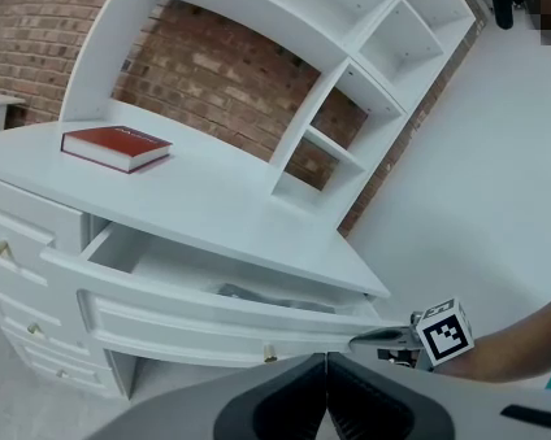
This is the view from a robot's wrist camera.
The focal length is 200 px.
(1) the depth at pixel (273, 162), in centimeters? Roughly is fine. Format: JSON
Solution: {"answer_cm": 72}
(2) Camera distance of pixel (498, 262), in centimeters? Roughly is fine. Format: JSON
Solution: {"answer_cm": 39}
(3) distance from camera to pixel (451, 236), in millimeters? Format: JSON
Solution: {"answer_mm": 582}
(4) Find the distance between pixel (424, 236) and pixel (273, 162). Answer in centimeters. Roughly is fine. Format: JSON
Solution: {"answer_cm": 70}
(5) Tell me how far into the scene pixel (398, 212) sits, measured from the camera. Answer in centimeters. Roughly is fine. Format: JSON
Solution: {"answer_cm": 86}
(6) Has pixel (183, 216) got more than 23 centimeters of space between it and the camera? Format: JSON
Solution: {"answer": true}
